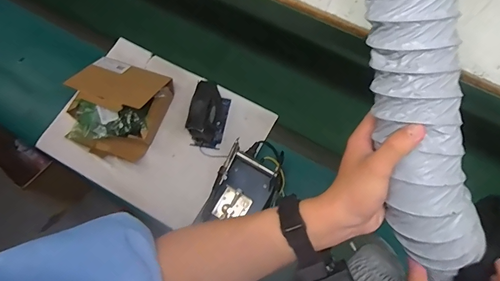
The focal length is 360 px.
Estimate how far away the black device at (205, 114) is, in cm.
85.5
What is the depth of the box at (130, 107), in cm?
86.1
